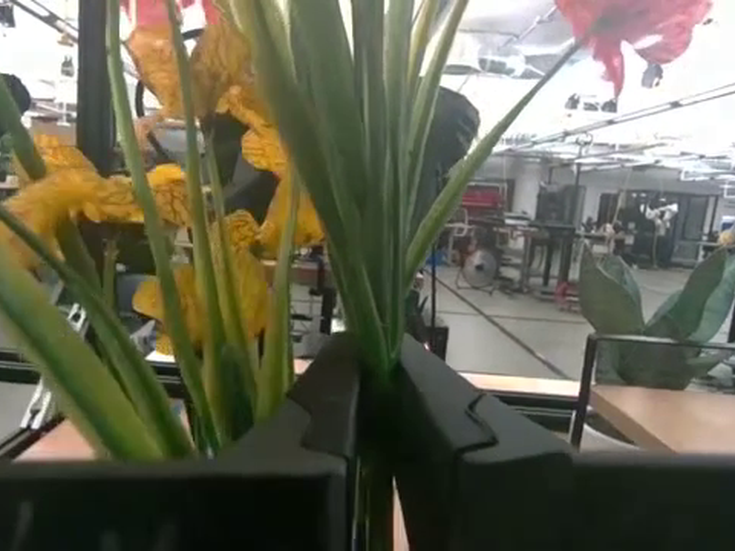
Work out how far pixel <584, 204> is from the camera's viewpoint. Approx. 185.3in.
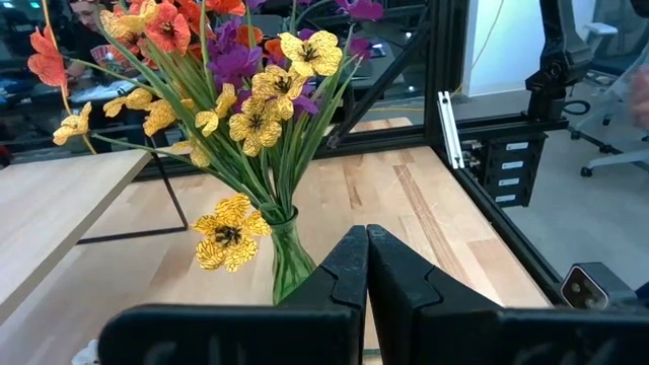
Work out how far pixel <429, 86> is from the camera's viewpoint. Approx. 25.7in.
